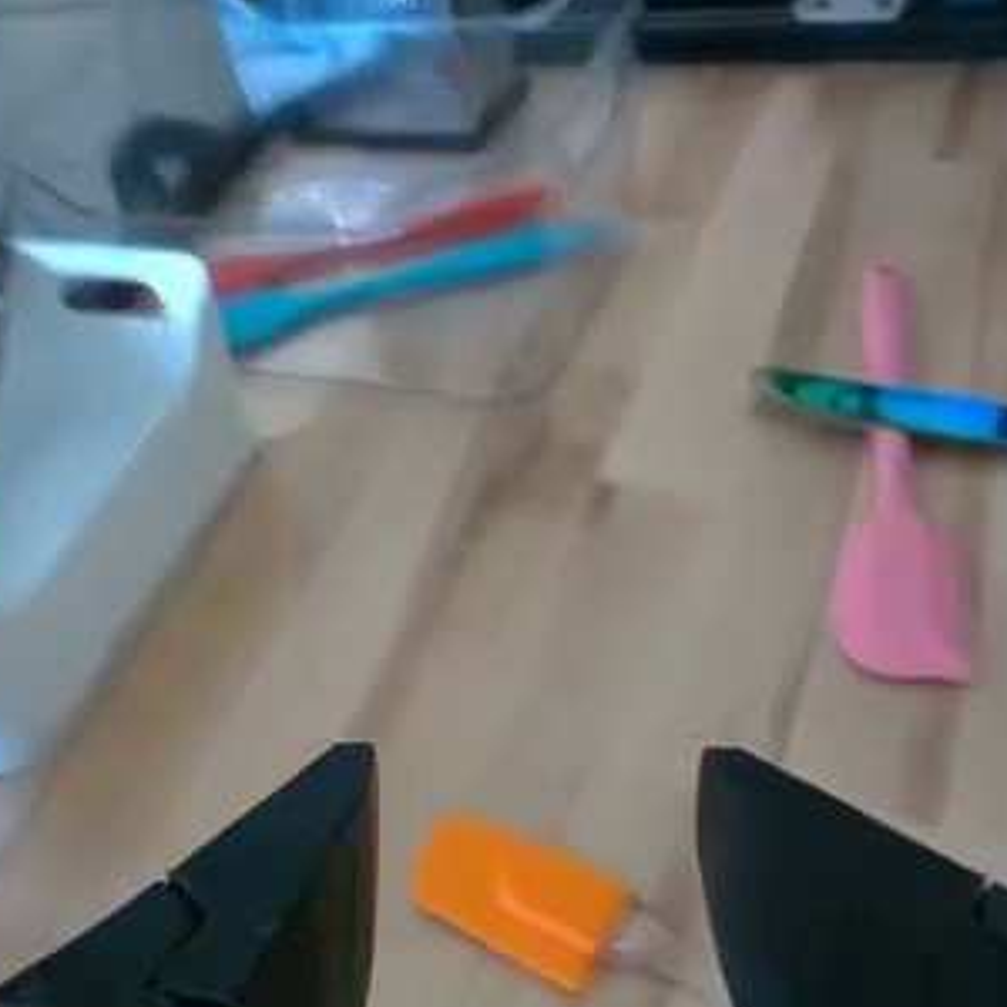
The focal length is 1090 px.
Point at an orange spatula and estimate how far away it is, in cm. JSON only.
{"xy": [518, 901], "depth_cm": 29.7}
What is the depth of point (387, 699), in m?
0.358
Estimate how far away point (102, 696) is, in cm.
38.5
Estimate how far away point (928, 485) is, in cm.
37.0
